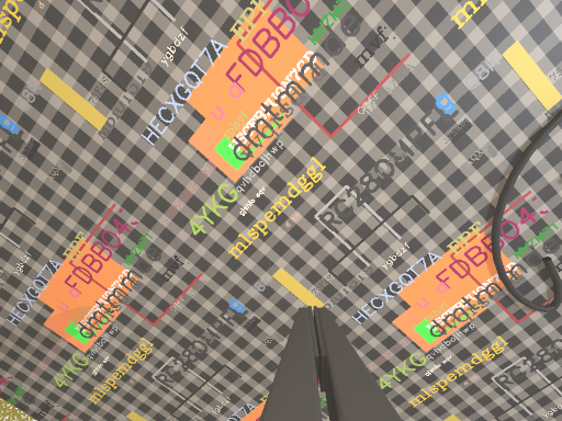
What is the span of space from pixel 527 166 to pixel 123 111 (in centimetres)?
33.2

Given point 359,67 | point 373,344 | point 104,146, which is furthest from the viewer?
point 373,344

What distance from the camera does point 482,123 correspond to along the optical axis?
0.213 meters

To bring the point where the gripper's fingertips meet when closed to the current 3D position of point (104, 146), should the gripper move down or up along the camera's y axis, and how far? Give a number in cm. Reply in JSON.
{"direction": "up", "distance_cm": 10.3}

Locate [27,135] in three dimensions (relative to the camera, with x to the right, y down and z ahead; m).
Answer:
(-0.215, -0.064, 0.230)

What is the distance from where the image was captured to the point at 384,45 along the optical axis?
0.201 m

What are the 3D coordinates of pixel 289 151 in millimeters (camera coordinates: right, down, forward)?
(7, -49, 225)

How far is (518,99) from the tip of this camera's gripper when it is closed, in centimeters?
23.2

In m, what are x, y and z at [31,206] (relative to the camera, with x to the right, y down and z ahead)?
(-0.228, -0.004, 0.248)

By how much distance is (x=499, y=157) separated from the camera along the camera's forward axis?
0.718 feet

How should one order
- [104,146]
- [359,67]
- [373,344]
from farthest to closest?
[373,344]
[104,146]
[359,67]

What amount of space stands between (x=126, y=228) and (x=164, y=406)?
0.213 meters

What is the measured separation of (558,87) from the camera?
0.203 meters

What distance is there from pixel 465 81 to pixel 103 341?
411 millimetres

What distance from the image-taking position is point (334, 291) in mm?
258

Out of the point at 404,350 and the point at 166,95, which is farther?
the point at 404,350

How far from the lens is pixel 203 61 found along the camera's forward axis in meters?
0.209

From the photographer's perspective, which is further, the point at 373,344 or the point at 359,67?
the point at 373,344

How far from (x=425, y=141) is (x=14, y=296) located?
1.364 feet

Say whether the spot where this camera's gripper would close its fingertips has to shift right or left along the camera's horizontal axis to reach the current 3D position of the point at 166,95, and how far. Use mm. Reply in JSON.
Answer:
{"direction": "left", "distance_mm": 106}

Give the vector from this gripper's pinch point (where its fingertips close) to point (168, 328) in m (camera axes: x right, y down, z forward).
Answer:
(-0.129, 0.072, 0.159)

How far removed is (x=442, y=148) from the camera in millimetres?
219

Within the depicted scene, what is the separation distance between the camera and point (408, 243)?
0.242 m

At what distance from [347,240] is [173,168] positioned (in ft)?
0.540

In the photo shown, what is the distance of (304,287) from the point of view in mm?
259

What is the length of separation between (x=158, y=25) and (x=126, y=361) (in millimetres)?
323
